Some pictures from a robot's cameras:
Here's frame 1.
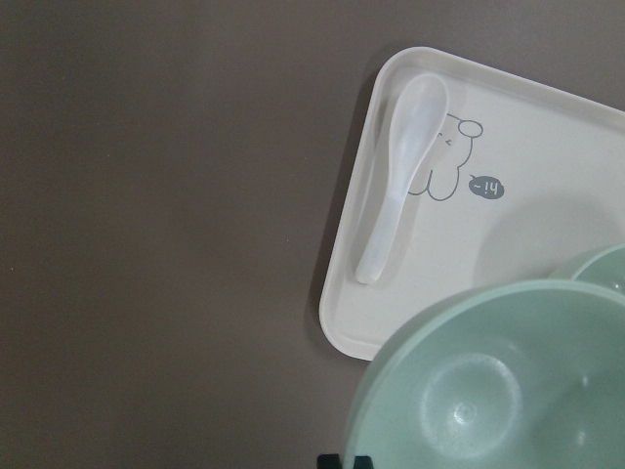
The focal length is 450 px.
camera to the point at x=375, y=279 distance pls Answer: about 32.0 centimetres
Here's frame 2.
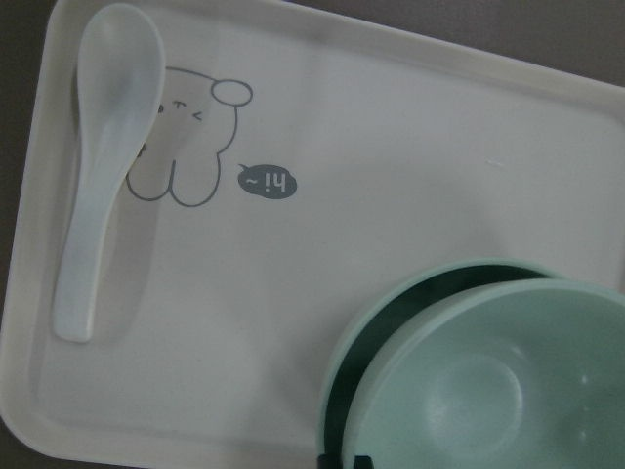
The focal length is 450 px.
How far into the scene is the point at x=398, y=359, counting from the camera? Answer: about 16.6 centimetres
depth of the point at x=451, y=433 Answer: about 20.1 centimetres
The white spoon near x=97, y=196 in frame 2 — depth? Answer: about 19.5 centimetres
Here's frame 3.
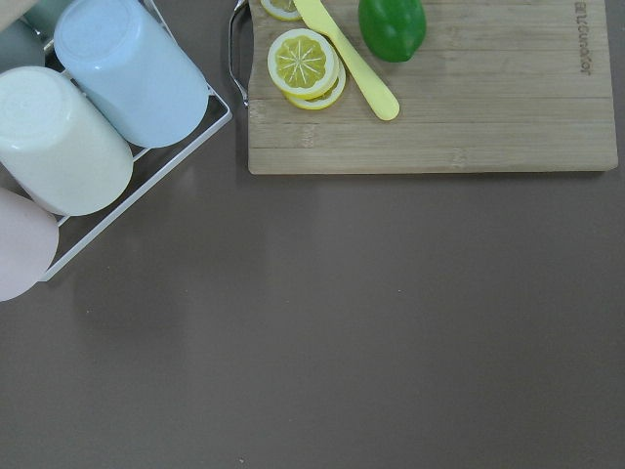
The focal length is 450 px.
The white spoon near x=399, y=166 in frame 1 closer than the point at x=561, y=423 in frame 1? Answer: no
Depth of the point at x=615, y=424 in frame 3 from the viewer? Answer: about 39.5 centimetres
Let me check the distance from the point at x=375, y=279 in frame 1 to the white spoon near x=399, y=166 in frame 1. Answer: about 8.1 centimetres
